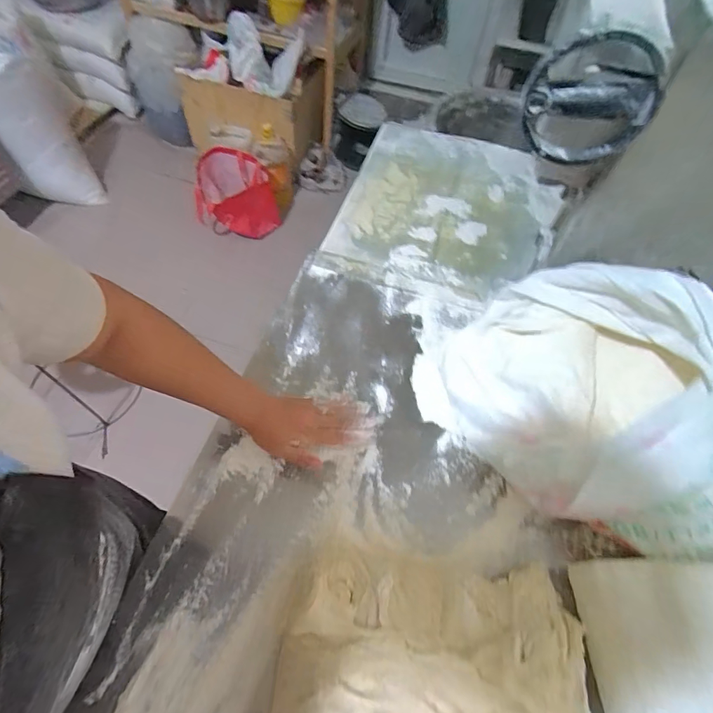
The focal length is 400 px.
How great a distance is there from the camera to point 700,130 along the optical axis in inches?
15.83

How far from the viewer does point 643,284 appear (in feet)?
1.513

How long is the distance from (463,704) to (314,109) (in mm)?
2309

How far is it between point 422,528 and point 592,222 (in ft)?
1.476

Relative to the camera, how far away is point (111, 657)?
42.4cm

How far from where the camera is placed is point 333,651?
1.206ft

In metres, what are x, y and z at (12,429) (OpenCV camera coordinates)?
(-0.171, 0.037, 0.202)

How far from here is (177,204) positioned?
94.33 inches

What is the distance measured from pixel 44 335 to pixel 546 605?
1.745 feet

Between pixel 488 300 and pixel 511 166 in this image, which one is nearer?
pixel 488 300

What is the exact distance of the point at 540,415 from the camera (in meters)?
0.512

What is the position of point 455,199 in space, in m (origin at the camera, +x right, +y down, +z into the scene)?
(0.214, -0.338, 0.871)

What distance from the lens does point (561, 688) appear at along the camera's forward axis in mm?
361

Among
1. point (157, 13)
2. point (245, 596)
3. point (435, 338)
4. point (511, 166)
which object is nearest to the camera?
point (245, 596)

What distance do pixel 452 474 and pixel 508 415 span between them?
0.109 m

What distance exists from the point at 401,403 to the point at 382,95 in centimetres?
240.4

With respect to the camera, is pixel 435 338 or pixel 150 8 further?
pixel 150 8

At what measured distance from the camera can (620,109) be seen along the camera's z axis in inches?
14.61

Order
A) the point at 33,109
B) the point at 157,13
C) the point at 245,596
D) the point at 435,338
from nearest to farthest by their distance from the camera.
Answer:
1. the point at 245,596
2. the point at 435,338
3. the point at 33,109
4. the point at 157,13

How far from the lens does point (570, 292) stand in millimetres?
547

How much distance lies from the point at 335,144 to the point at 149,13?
43.44 inches

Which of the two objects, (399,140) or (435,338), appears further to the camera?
(399,140)

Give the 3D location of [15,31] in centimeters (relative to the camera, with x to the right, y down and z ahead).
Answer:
(-164.5, -156.7, 195.2)
